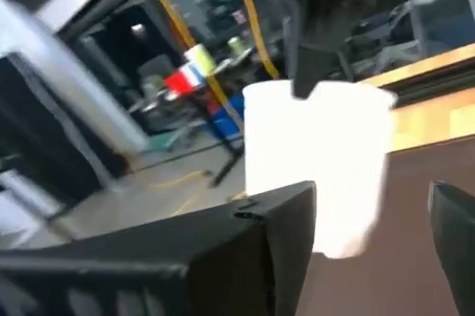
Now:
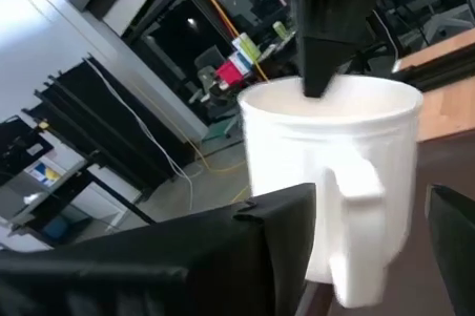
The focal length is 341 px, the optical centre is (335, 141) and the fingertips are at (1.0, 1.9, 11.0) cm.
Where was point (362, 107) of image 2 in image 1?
[343, 108]
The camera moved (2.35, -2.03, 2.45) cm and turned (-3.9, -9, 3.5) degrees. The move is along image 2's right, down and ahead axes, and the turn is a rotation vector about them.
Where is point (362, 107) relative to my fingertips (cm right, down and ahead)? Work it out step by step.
Match in image 1: (343, 108)
Lens distortion: small
With the camera's turn undone = (343, 108) rotated by (3.9, 9, -3.5) degrees = (395, 82)
Shift in x = 395 - 362 = 33 px
Pixels from centre = 395 - 335 = 60 px
Depth = (focal length * move right - pixels from centre * move ahead) / shift = (341 * 2.35 - 60 * 2.45) / 33 = (801.35 - 147) / 33 = 654.35 / 33 = 19.8 cm
Right of the camera = (x - centre x) * depth / focal length = (362 - 335) * 19.8 / 341 = 1.6 cm
Down from the camera = (y - centre y) * depth / focal length = (107 - 141) * 19.8 / 341 = -2.0 cm
Offset = (right, down, depth) - fingertips = (1.6, -2.0, 19.8) - (1.0, 1.9, 11.0) = (0.6, -3.9, 8.8) cm
Is that point where the fingertips would close? no
